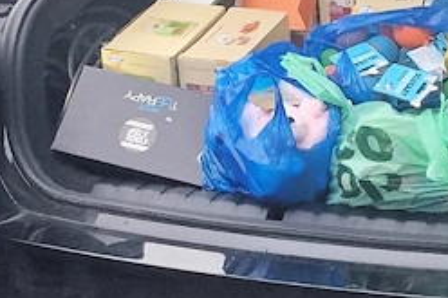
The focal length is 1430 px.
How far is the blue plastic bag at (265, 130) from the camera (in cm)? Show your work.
Endpoints: (280, 42), (280, 205)
True size ≈ 29.8 cm
Apparent size = 205 − 42 = 163 px
Depth = focal length × true size ÷ apparent size = 1430 × 29.8 ÷ 163 = 261.4 cm
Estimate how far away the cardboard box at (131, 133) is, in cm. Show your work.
Endpoints: (64, 106), (204, 139)
True size ≈ 28.1 cm
Apparent size = √((204 − 64)² + (139 − 106)²) = 144 px
Depth = focal length × true size ÷ apparent size = 1430 × 28.1 ÷ 144 = 279.0 cm
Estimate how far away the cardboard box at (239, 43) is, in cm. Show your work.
Endpoints: (178, 82), (285, 14)
True size ≈ 26.7 cm
Apparent size = √((285 − 178)² + (82 − 14)²) = 127 px
Depth = focal length × true size ÷ apparent size = 1430 × 26.7 ÷ 127 = 300.6 cm
